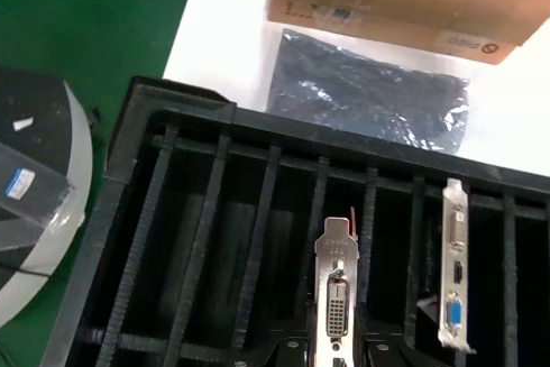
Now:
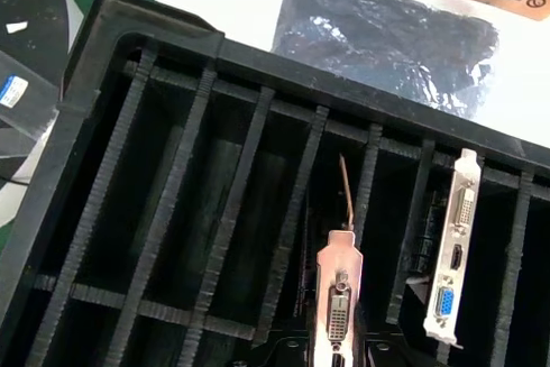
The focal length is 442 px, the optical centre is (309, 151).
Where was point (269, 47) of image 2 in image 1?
[265, 108]
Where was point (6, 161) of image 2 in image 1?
[15, 250]
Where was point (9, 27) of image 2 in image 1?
[16, 124]
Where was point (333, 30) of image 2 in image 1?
[320, 91]
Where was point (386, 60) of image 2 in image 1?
[368, 113]
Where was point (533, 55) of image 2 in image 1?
[498, 94]
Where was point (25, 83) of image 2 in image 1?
[32, 174]
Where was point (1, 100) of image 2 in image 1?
[9, 193]
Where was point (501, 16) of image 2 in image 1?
[462, 64]
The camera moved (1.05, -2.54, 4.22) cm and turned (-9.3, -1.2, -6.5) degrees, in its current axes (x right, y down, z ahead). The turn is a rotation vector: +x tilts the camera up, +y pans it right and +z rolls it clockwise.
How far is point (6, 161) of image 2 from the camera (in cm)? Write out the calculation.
In image 1: (15, 250)
Lens distortion: small
Without the rotation = (15, 250) rotated by (9.3, 1.2, 6.5) degrees = (28, 144)
Parallax in x = 28 - 6 = 22 px
Pixels from centre = 28 - 309 = -281 px
Depth = (focal length × move right - pixels from centre × move ahead) / parallax = (442 × 1.05 - (-281) × 4.22) / 22 = (464.1 - (-1185.82)) / 22 = 1649.92 / 22 = 75.0 cm
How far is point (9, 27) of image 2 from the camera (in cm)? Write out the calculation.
In image 1: (16, 124)
Lens distortion: small
Without the rotation = (16, 124) rotated by (9.3, 1.2, 6.5) degrees = (30, 18)
Parallax in x = 30 - 9 = 21 px
Pixels from centre = 30 - 309 = -279 px
Depth = (focal length × move right - pixels from centre × move ahead) / parallax = (442 × 1.05 - (-279) × 4.22) / 21 = (464.1 - (-1177.38)) / 21 = 1641.48 / 21 = 78.2 cm
